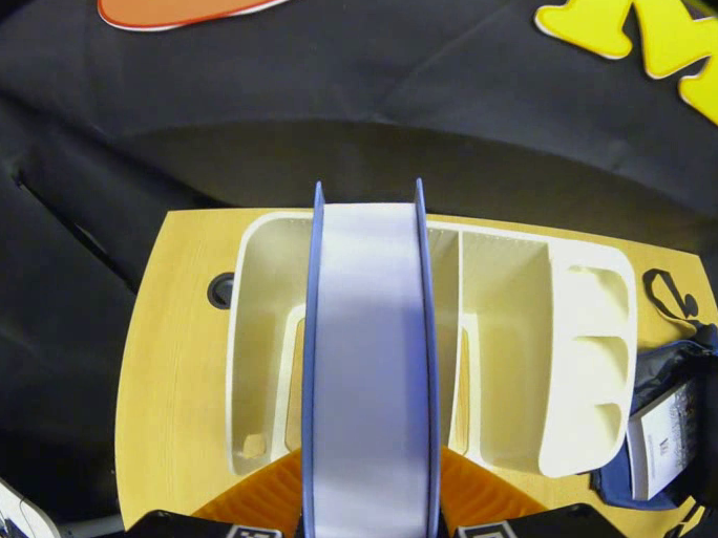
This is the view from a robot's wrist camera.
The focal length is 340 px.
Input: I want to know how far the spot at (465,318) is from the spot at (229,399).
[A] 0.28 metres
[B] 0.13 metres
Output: [A] 0.28 metres
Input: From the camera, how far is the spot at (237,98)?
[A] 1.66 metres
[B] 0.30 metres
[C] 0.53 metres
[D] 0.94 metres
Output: [B] 0.30 metres
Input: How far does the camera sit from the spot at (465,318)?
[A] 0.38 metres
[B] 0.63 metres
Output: [A] 0.38 metres
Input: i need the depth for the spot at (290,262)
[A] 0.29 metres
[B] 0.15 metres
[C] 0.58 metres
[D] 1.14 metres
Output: [A] 0.29 metres
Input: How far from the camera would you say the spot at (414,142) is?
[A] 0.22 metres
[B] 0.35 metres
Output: [B] 0.35 metres
